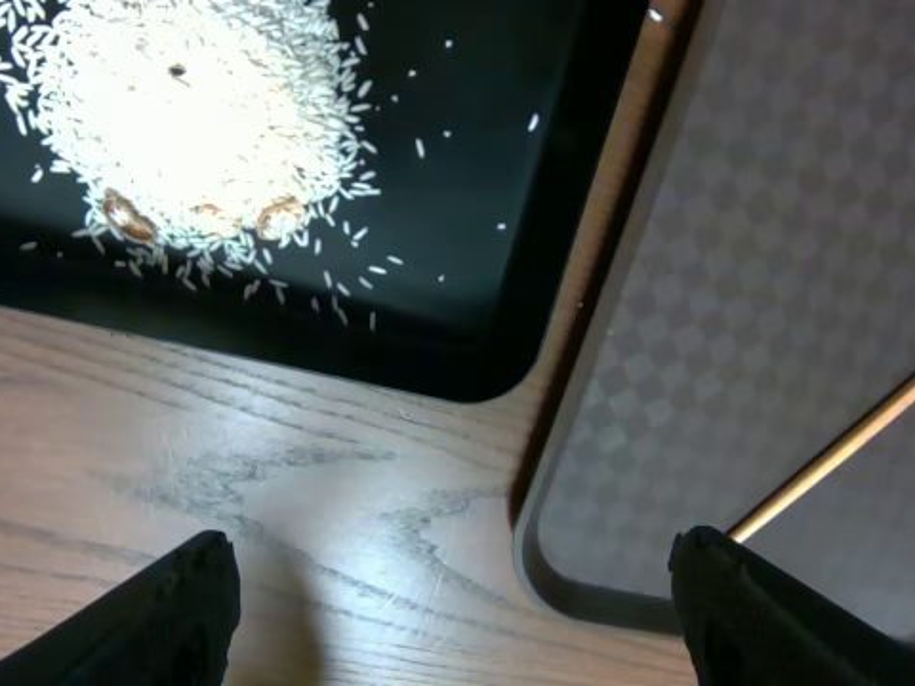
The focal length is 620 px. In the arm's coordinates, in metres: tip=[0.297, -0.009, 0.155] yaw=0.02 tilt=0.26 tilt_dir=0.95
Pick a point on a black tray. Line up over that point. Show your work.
Black tray: pixel (536, 56)
Where the gripper would land: (385, 329)
Offset right in the image ≈ 0.058 m
Offset up in the image ≈ 0.105 m
Image right, in the arm's axes = (cos(yaw), sin(yaw)) = (cos(0.02), sin(0.02)) = (1.000, 0.020)
Image up, in the arm's axes = (-sin(yaw), cos(yaw)) = (-0.020, 1.000)
Move = offset right × image right + offset up × image up = 0.058 × (1.000, 0.020) + 0.105 × (-0.020, 1.000) = (0.056, 0.106) m
Goal = tip + move = (0.297, -0.009) + (0.056, 0.106) = (0.353, 0.097) m
Distance to move = √(0.056² + 0.106²) = 0.120 m
Lined up before moving (within 0.02 m)? 0.120 ≥ 0.02, so no
